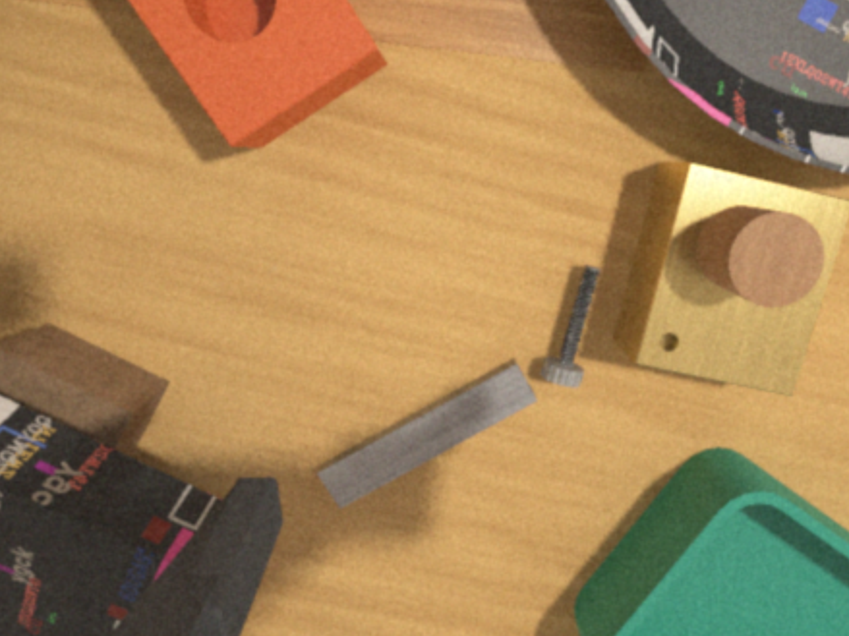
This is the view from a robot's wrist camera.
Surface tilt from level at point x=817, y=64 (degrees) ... 0
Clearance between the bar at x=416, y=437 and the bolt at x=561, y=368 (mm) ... 5
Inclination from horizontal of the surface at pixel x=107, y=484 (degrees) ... 66
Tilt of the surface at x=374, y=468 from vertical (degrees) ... 90
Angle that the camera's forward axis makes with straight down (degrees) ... 14
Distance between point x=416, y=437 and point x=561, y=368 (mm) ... 57
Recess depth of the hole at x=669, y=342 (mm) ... 6
